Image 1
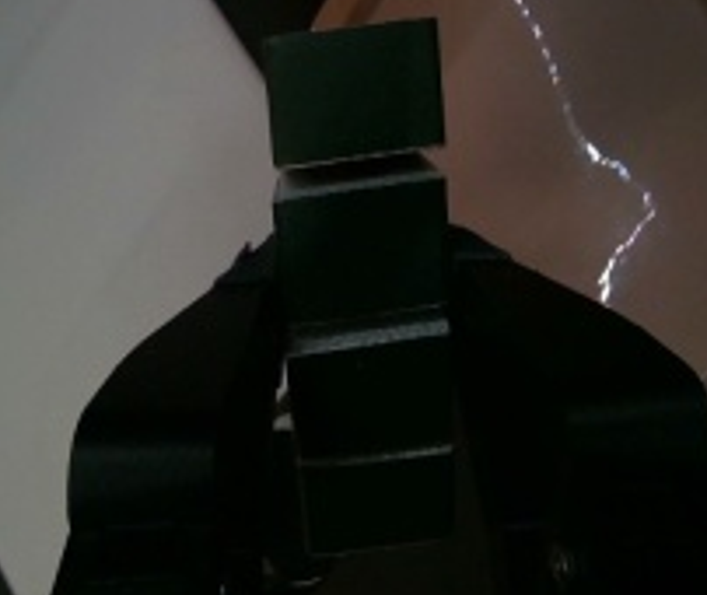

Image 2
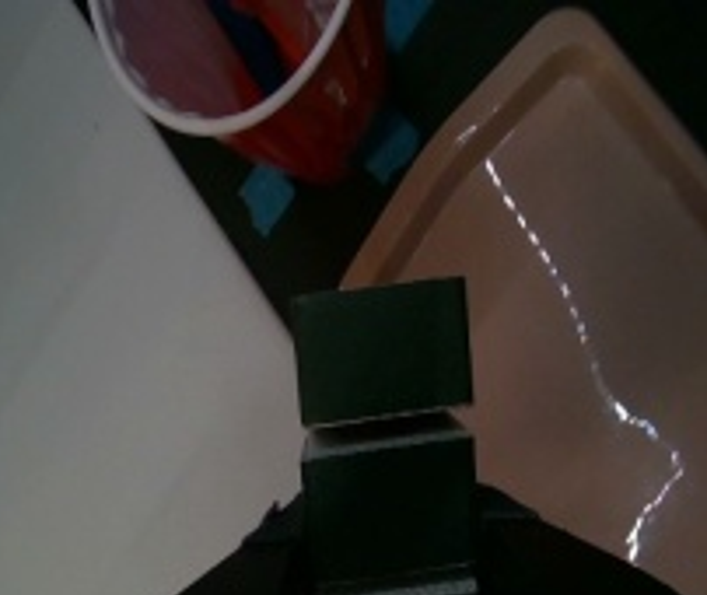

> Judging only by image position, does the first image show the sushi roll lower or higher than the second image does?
Higher
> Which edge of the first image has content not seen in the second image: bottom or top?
Bottom
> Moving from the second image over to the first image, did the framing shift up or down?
Down
